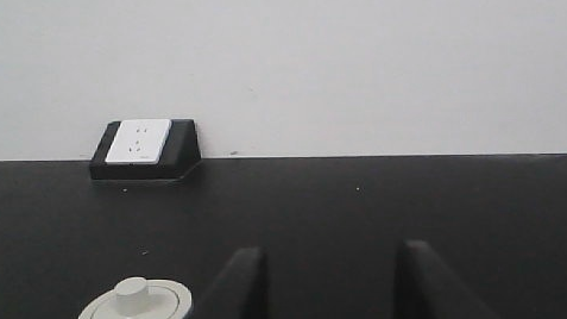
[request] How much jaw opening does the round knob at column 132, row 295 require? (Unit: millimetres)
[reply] 23
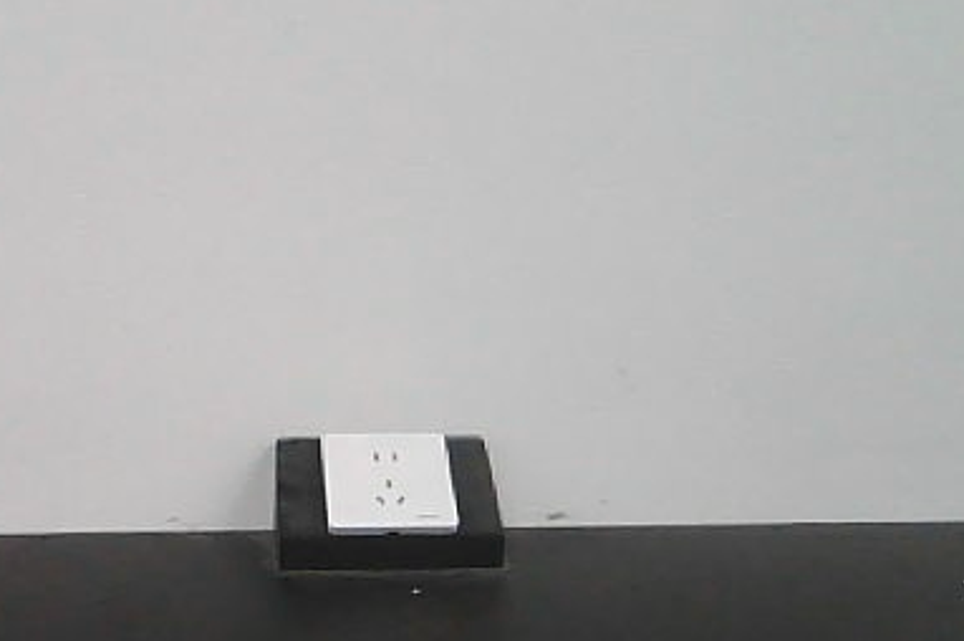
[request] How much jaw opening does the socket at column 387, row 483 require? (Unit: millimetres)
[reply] 86
